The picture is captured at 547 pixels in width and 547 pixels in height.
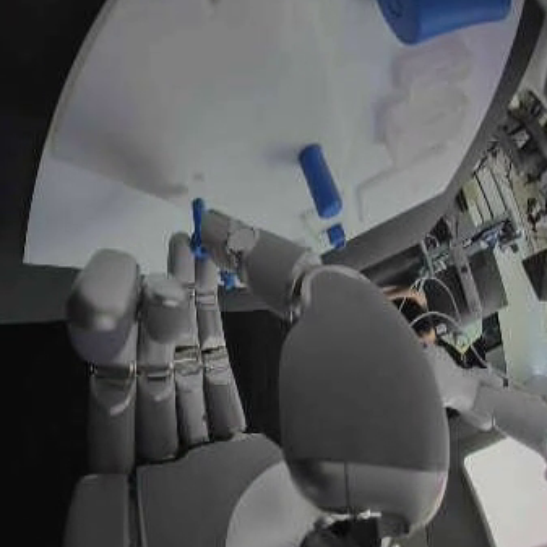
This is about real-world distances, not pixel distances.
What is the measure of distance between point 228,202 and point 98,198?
101 mm

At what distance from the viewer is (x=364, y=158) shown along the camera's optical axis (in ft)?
0.62

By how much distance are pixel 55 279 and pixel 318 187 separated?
0.885ft

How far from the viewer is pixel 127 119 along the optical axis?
8.3 centimetres

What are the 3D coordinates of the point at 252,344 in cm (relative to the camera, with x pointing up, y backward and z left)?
(-33.0, -123.2, 11.9)

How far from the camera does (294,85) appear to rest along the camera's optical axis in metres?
0.11

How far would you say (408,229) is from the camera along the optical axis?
18.54 inches

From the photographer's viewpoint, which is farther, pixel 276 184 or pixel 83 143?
pixel 276 184

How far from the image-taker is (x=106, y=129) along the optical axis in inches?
3.14

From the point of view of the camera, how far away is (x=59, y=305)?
0.20m

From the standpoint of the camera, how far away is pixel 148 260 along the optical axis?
0.677 ft

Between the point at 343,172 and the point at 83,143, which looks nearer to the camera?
the point at 83,143

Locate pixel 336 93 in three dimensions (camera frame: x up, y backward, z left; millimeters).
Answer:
(92, -123, -42)

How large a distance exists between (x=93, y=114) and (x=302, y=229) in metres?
0.24

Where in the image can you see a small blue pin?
(198, 228)

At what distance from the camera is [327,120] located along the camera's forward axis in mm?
142

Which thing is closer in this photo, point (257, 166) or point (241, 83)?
point (241, 83)

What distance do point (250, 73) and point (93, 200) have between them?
0.381ft
